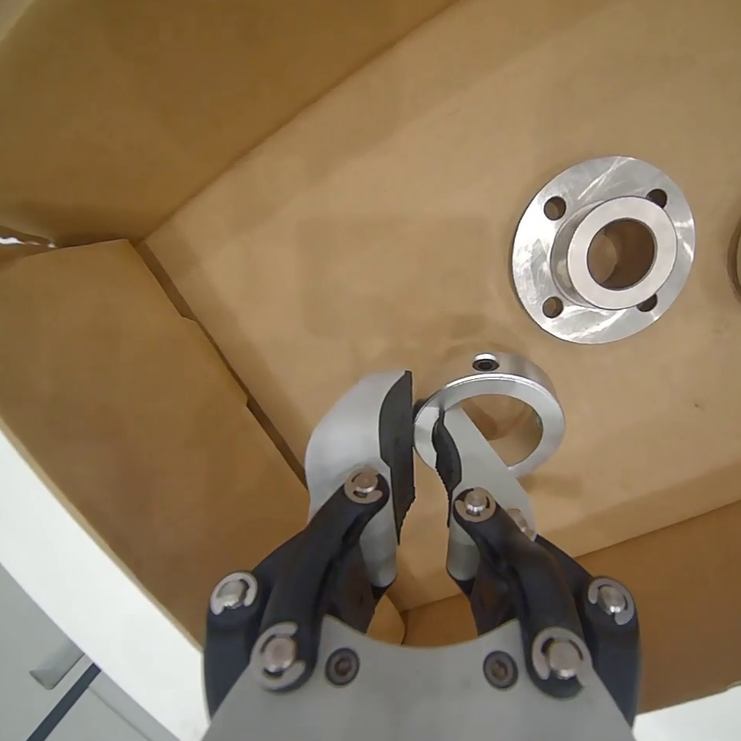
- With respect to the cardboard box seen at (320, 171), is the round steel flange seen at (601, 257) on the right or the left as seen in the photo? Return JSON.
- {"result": "right"}
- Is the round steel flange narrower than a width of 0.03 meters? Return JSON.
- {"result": false}
